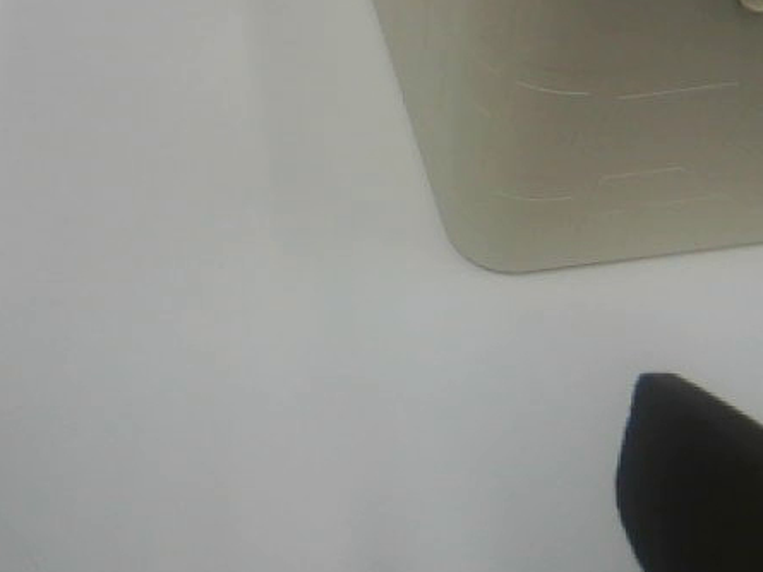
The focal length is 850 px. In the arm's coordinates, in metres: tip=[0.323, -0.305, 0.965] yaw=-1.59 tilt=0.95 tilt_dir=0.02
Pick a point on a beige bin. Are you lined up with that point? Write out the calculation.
Beige bin: at (588, 122)
Where the gripper would land, going straight down: below the picture
Gap right in the picture ≈ 0.110 m
Gap up in the picture ≈ 0.168 m
Picture right, in the arm's axes = (cos(yaw), sin(yaw)) = (cos(-1.59), sin(-1.59)) = (-0.019, -1.000)
Picture up, in the arm's axes = (-sin(yaw), cos(yaw)) = (1.000, -0.019)
Move = gap right × picture right + gap up × picture up = 0.110 × (-0.019, -1.000) + 0.168 × (1.000, -0.019) = (0.166, -0.113) m
New position = tip + move = (0.323, -0.305) + (0.166, -0.113) = (0.489, -0.418) m
Distance to move = √(0.166² + (-0.113)²) = 0.201 m
Lined up (within 0.02 m)? 0.201 ≥ 0.02, so no
